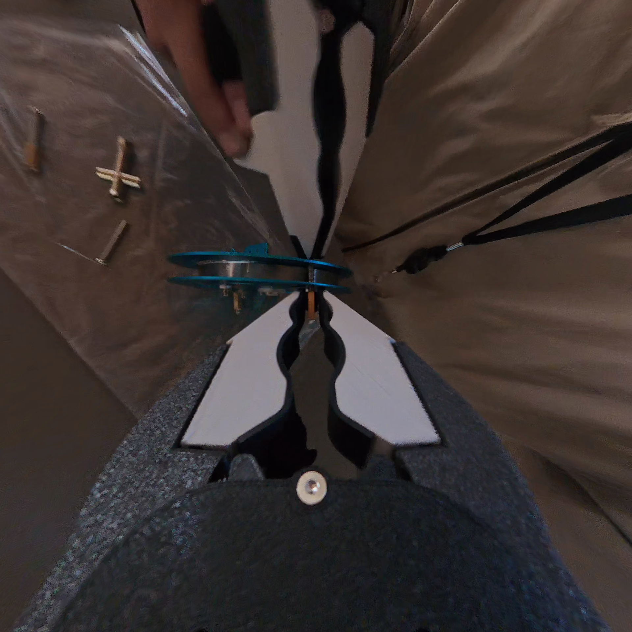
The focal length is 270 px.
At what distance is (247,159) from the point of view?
13.2cm

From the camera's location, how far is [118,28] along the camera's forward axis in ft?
0.70

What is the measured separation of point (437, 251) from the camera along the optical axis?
0.850ft

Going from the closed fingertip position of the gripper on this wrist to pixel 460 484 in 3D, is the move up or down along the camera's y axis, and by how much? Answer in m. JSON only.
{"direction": "down", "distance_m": 0.050}

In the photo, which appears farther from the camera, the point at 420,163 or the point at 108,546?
the point at 420,163

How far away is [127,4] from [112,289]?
241 millimetres

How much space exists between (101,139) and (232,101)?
0.15m

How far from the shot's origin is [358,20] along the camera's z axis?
0.12 m

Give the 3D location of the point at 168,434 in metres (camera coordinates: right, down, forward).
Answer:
(-0.036, 0.029, 0.065)

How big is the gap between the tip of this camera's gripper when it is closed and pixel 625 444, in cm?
26.9

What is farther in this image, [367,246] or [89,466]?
[367,246]

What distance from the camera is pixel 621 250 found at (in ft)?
0.64

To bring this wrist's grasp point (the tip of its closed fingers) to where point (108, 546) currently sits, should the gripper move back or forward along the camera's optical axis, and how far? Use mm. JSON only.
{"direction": "back", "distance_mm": 106}

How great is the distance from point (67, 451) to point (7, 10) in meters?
0.30

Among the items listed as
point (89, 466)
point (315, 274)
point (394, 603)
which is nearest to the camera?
point (394, 603)

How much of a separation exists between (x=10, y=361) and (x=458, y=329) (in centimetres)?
35.7

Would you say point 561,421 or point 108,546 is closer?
point 108,546

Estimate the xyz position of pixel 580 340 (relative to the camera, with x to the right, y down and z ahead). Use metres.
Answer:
(0.214, 0.020, 0.215)

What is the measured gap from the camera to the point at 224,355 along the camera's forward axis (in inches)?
3.52

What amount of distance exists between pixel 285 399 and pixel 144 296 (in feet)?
0.58

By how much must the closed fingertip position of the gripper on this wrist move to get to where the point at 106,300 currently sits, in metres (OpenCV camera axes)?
(-0.147, 0.004, 0.033)

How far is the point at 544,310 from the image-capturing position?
0.761 feet

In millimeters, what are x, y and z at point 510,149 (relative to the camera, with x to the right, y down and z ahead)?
(162, -140, 222)

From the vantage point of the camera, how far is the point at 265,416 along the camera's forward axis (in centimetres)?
6.9

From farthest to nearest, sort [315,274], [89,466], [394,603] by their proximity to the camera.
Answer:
1. [89,466]
2. [315,274]
3. [394,603]

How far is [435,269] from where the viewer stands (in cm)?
28.9

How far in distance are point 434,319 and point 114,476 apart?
0.976 feet
